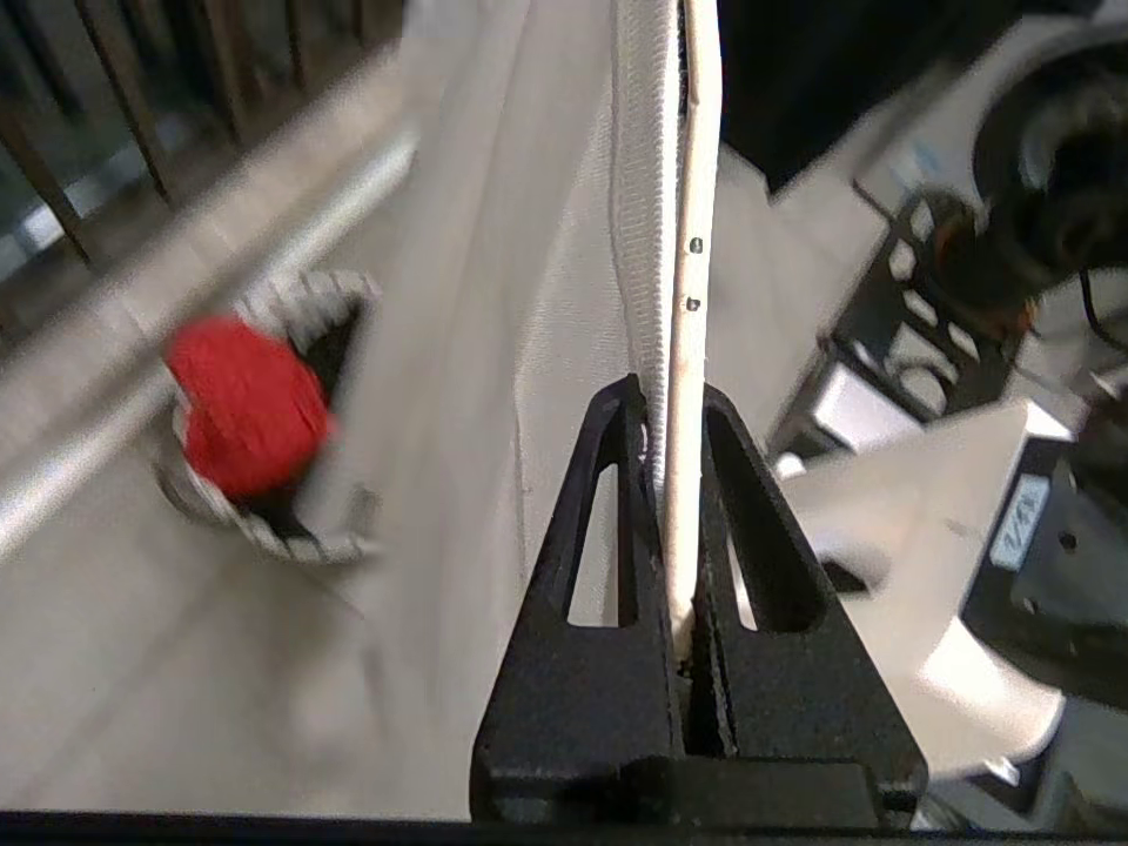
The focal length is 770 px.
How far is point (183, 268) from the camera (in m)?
1.016
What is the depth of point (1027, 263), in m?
0.570
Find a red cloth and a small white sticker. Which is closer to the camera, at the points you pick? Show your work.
Red cloth: pixel (257, 415), depth ≈ 91.5 cm
Small white sticker: pixel (1031, 495), depth ≈ 30.2 cm
Depths: 30.2 < 91.5
Answer: small white sticker
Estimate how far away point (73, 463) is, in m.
1.032
